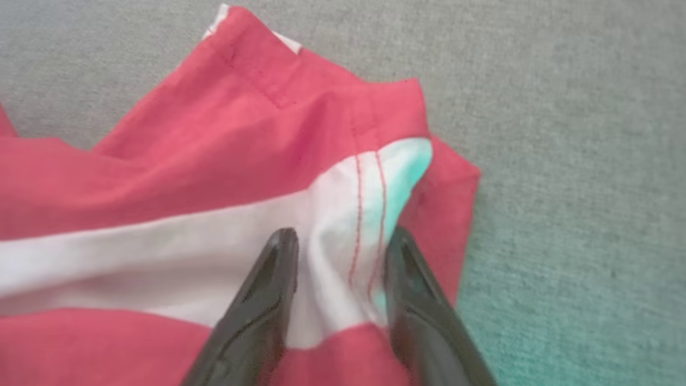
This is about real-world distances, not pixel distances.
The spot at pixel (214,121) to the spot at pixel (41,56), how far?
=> The distance is about 11.3 centimetres.
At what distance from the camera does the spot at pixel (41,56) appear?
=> The depth is 19.4 centimetres.
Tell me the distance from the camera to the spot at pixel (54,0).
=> Around 22.3 centimetres.
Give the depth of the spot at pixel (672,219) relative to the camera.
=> It's 11.1 centimetres away.
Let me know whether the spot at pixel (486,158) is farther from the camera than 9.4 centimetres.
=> Yes.
